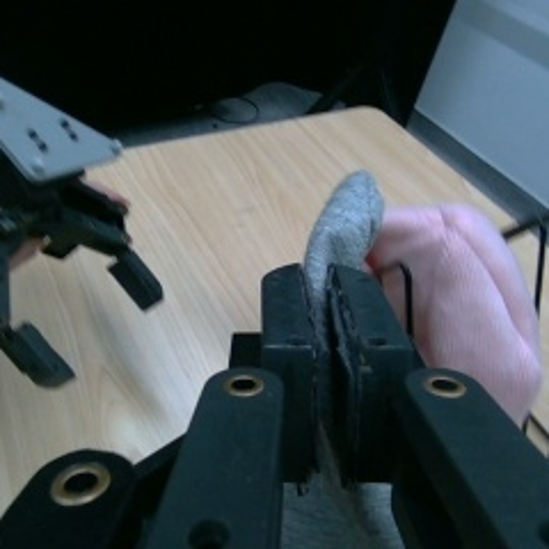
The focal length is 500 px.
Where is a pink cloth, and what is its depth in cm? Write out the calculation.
Position in the image: (474, 314)
Endpoints: (410, 206), (528, 410)
Span in the image = √((528 − 410)² + (410 − 206)²) = 236 px
True span ≈ 11.2 cm
Depth = focal length × true span / span in the image = 500 × 11.2 / 236 = 23.7 cm
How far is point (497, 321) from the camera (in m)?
0.226
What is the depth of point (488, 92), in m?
1.557
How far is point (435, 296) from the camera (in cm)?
22.9
